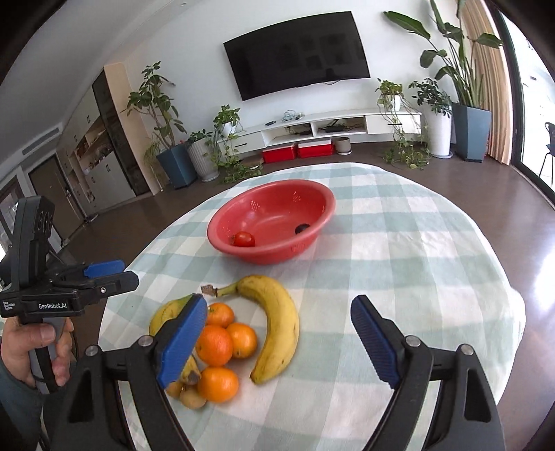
- point (396, 80) observed depth: 1.36 m
- nearest to cam (point (405, 251)|point (352, 340)): point (352, 340)
- camera depth of point (377, 122): 1.47 m
- range to point (238, 81): 1.76 m
- depth at point (377, 138): 1.89 m
- spatial distance point (377, 138) to point (377, 122): 0.48 m
- straight-line distance point (352, 340) to point (396, 80): 2.28 m
- measured depth of point (276, 122): 1.93 m
